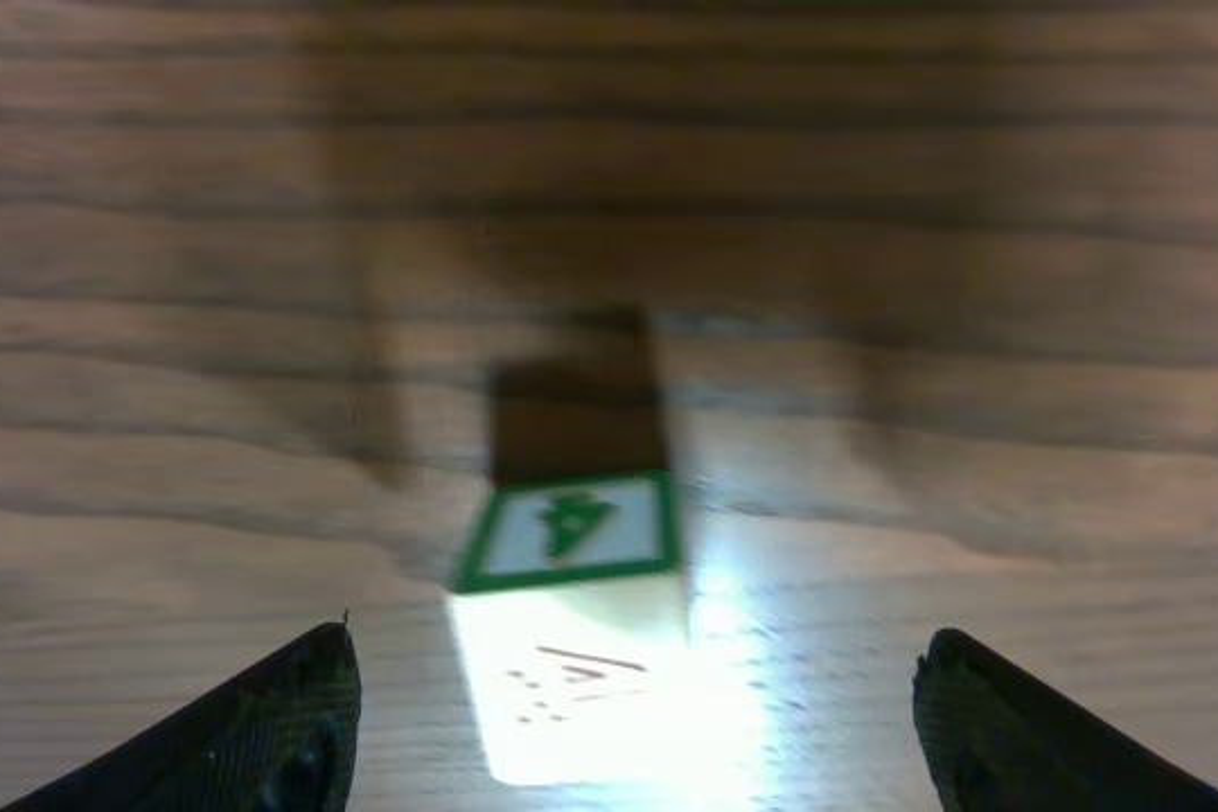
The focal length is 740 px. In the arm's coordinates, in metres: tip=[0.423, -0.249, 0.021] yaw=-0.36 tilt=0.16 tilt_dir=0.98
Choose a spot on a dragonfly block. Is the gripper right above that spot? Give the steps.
Dragonfly block: pixel (567, 589)
Where the gripper would land: (633, 666)
Offset right in the picture ≈ -0.008 m
Offset up in the picture ≈ 0.014 m
Picture right, in the arm's axes = (cos(yaw), sin(yaw)) = (cos(-0.36), sin(-0.36)) = (0.936, -0.352)
Picture up, in the arm's axes = (-sin(yaw), cos(yaw)) = (0.352, 0.936)
Move = offset right × picture right + offset up × picture up = -0.008 × (0.936, -0.352) + 0.014 × (0.352, 0.936) = (-0.003, 0.016) m
Goal = tip + move = (0.423, -0.249) + (-0.003, 0.016) = (0.420, -0.233) m
Length of the move = √((-0.003)² + 0.016²) = 0.016 m
Lined up (within 0.02 m)? 0.016 < 0.02, so yes
